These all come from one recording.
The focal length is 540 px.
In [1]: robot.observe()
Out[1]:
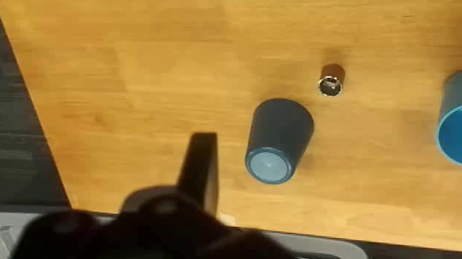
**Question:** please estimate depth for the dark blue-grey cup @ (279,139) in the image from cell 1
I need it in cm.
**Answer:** 58.7 cm

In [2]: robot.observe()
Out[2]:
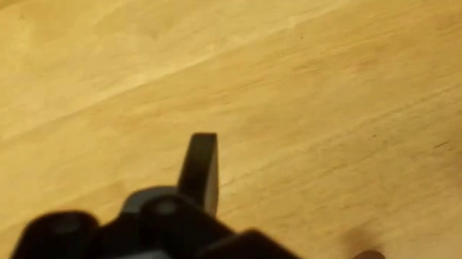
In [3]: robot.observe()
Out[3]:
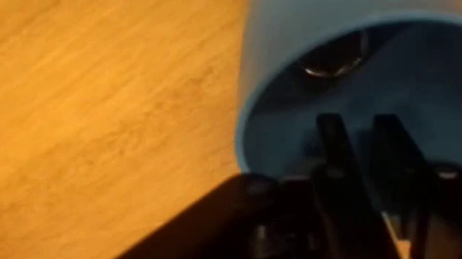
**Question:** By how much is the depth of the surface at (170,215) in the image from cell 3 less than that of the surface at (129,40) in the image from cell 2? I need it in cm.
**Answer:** 11.1 cm

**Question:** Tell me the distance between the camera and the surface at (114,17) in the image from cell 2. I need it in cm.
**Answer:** 34.3 cm

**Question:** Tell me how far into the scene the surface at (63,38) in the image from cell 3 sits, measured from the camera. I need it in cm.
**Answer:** 20.8 cm

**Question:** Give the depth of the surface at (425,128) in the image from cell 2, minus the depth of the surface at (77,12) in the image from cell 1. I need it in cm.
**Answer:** -30.4 cm

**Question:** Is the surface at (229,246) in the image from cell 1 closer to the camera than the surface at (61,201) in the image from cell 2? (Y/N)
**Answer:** Y

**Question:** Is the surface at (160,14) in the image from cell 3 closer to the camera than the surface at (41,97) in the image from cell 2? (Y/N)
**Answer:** Y

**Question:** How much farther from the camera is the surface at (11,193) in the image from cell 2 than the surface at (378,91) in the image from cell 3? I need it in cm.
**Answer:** 20.0 cm

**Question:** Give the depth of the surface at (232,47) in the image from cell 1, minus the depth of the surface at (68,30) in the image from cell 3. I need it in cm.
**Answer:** 41.8 cm

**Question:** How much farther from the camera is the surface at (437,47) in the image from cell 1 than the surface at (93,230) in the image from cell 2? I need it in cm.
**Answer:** 44.2 cm

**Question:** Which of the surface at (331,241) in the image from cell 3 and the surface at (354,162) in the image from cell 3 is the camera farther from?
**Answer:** the surface at (354,162) in the image from cell 3

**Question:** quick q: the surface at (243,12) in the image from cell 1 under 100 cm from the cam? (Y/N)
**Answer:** Y

